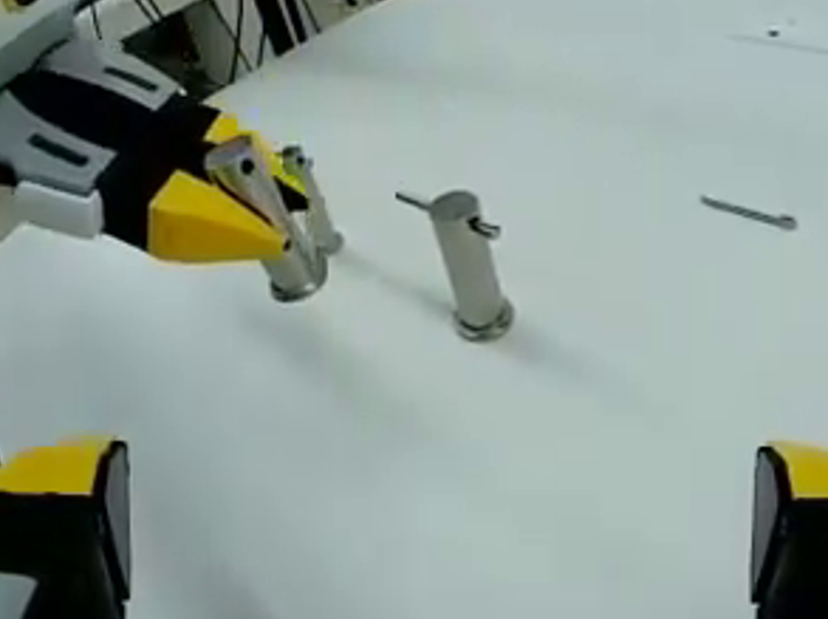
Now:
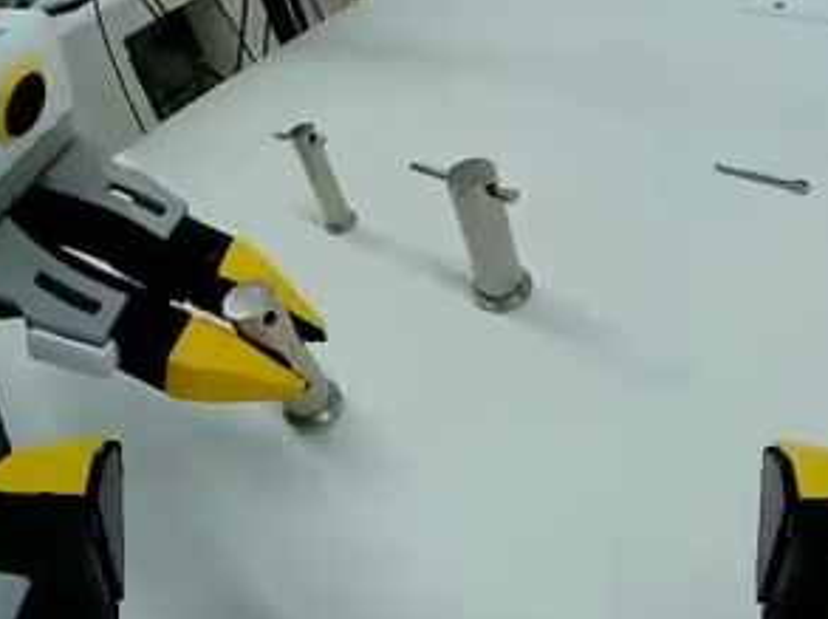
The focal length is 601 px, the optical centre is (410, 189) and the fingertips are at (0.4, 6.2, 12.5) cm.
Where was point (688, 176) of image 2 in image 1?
[674, 208]
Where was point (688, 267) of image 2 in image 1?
[671, 300]
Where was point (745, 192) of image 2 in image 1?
[731, 226]
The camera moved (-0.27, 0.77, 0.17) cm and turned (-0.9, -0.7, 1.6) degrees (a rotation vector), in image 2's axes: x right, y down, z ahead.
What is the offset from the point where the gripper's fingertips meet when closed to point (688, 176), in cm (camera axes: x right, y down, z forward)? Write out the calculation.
In image 1: (674, 208)
Lens distortion: too large to triangulate
Estimated depth ≈ 28.4 cm
Right of the camera ≈ 14.2 cm
Down from the camera ≈ -0.6 cm
From the fingertips = (right, down, depth) − fingertips = (14.2, -0.6, 28.4) − (0.4, 6.2, 12.5) = (13.8, -6.8, 15.9) cm
Between the fingers? no
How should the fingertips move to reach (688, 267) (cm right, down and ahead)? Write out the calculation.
In image 1: (671, 300)
Lens distortion: too large to triangulate
Estimated depth ≈ 23.6 cm
Right of the camera ≈ 11.9 cm
Down from the camera ≈ 3.3 cm
From the fingertips = (right, down, depth) − fingertips = (11.9, 3.3, 23.6) − (0.4, 6.2, 12.5) = (11.5, -2.9, 11.1) cm
Between the fingers? no
